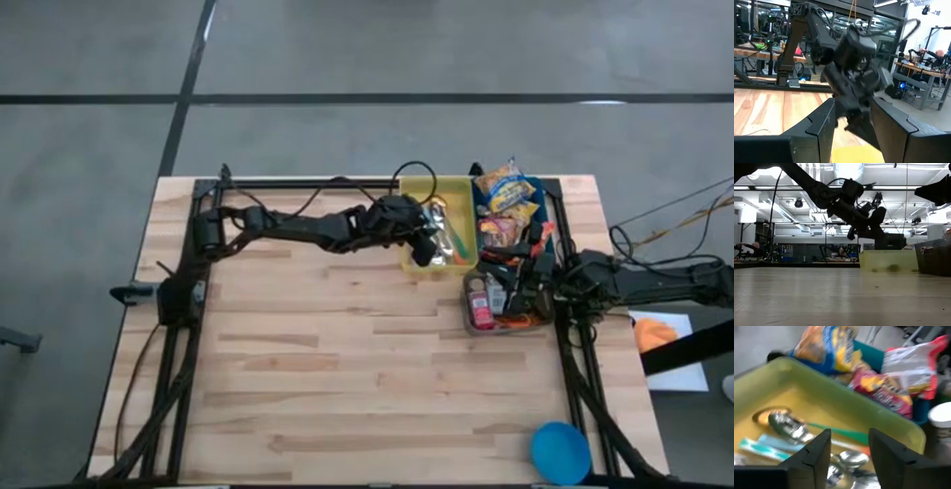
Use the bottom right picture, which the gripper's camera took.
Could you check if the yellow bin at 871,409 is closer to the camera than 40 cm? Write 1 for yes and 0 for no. 1
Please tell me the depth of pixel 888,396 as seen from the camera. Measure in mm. around 232 mm
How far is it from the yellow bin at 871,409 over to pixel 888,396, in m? around 0.035 m
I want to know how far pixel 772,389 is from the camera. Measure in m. around 0.259 m
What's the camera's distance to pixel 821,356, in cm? around 25.4 cm
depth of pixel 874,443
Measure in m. around 0.092 m
